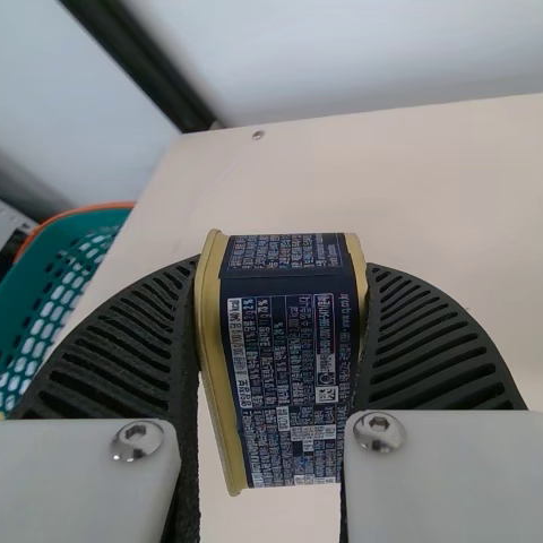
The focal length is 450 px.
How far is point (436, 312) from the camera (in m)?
0.100
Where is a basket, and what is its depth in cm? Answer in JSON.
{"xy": [11, 339], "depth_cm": 74.4}
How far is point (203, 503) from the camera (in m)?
0.346
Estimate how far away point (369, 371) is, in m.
0.085
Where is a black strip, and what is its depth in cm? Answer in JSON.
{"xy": [106, 19], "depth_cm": 51.4}
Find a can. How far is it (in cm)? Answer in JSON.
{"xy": [277, 296], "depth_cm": 11.1}
